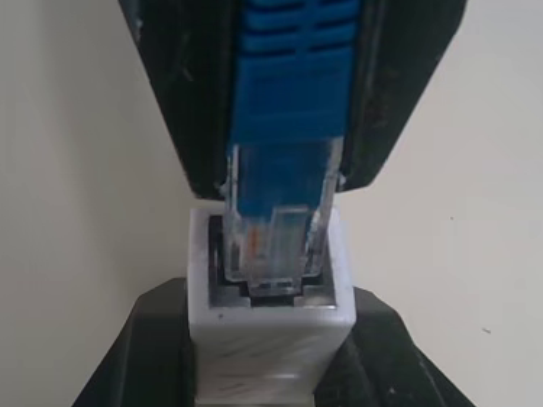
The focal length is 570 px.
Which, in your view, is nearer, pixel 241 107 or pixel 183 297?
pixel 241 107

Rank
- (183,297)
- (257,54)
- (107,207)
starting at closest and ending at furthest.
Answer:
(257,54) < (183,297) < (107,207)

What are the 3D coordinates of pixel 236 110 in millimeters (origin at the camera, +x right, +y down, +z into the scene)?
(-4, -9, 57)

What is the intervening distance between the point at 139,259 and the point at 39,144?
0.03 meters

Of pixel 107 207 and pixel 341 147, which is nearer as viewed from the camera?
pixel 341 147

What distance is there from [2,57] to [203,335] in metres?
0.08

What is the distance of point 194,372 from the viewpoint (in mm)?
77

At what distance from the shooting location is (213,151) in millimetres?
61

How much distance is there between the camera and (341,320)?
0.236ft

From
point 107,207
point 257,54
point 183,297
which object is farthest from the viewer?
point 107,207

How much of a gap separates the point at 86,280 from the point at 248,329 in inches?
1.66

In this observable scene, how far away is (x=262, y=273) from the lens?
0.07 m

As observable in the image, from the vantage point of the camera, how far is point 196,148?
61 millimetres

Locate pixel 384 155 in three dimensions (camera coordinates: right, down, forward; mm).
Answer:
(12, -5, 64)

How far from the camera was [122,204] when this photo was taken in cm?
10.7

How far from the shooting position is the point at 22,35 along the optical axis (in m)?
0.12

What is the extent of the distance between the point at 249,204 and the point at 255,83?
0.046ft

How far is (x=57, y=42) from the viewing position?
12.2cm

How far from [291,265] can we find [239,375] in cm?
2.3

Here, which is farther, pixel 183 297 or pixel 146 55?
pixel 183 297

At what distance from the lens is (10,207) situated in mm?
105

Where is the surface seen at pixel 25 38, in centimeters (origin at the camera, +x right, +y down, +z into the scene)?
(-5.4, -3.6, 12.2)

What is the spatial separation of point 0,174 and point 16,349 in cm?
3.6
